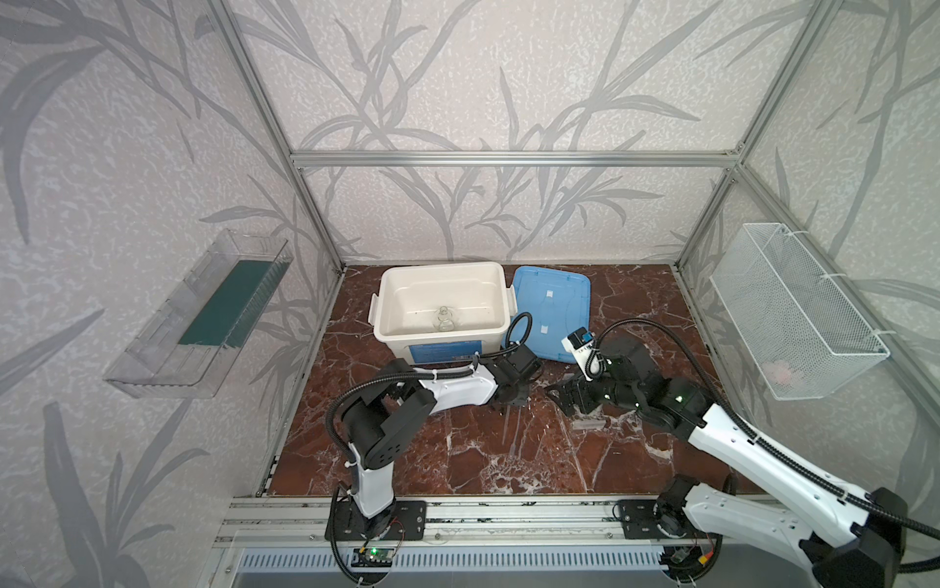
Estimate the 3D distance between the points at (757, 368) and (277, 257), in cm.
103.0
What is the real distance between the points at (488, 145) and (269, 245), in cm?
61.1
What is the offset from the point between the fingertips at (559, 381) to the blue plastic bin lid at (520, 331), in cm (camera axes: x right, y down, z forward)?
-6.0, -7.3, 29.5
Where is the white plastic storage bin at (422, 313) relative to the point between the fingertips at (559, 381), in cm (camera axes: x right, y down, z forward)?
-35.6, -12.5, 34.2
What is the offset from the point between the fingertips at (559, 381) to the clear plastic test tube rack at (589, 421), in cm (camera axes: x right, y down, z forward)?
9.2, 12.1, 10.8
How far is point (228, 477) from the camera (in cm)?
77.3
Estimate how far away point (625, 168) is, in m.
1.019
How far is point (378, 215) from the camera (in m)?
1.129
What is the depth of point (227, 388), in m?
0.773
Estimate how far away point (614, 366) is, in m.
0.577
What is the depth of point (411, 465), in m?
0.828
